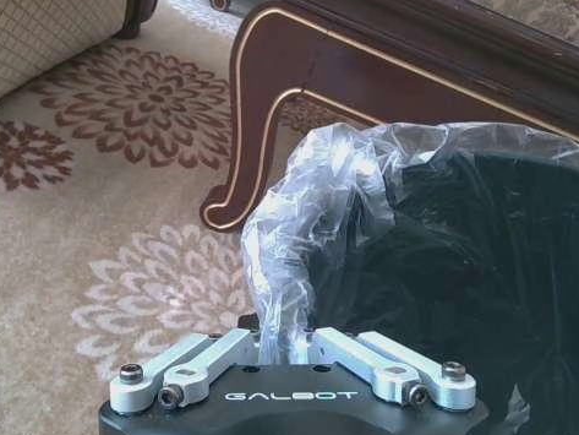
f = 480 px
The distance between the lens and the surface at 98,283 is 70.2 centimeters.
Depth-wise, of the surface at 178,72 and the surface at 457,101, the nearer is the surface at 457,101.
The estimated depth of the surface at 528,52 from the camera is 62.3 centimeters.
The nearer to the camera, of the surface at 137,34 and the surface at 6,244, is the surface at 6,244.
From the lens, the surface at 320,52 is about 68.3 centimeters away.
